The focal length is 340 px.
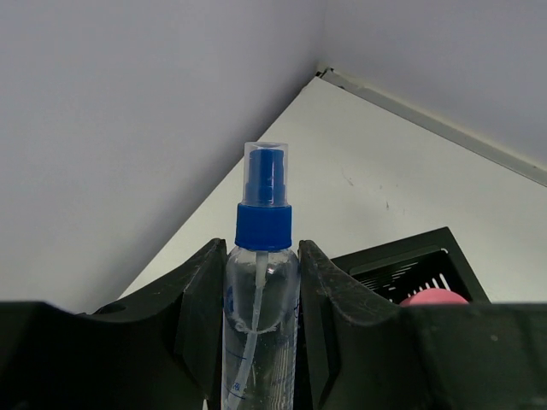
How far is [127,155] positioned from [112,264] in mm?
126

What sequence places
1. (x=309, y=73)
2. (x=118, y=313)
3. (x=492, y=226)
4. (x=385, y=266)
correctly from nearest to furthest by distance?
1. (x=118, y=313)
2. (x=385, y=266)
3. (x=492, y=226)
4. (x=309, y=73)

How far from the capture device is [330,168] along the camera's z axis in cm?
41.4

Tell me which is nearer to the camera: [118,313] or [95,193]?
[118,313]

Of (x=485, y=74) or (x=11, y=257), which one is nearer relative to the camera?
(x=11, y=257)

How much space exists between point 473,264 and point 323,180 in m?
0.187

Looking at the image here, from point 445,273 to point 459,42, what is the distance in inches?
11.87

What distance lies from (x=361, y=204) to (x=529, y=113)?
9.19 inches

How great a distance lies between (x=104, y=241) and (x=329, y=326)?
0.983 feet

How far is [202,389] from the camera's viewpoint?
9.8 centimetres

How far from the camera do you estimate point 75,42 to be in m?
0.195

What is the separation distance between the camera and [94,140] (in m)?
0.243

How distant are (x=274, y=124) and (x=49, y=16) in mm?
295

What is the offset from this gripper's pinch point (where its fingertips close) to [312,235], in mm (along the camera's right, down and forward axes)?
(46, 12, 222)

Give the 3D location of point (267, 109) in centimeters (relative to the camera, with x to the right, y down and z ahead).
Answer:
(-1.1, -13.8, 46.0)

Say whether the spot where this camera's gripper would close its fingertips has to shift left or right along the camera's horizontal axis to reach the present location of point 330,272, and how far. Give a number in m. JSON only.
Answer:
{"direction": "right", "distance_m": 0.022}

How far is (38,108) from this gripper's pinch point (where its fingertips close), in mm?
163

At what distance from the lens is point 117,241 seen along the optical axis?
32.8 centimetres

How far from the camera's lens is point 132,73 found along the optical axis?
240 millimetres

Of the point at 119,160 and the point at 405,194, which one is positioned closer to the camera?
the point at 119,160

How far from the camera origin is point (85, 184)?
0.258m

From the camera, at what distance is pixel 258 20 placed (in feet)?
1.105

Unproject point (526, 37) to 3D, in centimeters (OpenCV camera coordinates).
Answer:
(26.2, -18.0, 34.6)

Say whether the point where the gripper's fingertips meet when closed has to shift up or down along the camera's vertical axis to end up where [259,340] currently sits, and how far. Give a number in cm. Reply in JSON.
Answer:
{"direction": "down", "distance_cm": 3.6}

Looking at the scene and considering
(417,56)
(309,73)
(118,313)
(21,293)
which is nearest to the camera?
(118,313)

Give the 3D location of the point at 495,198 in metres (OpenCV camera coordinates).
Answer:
(0.262, -0.014, 0.396)

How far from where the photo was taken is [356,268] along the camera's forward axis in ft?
0.722
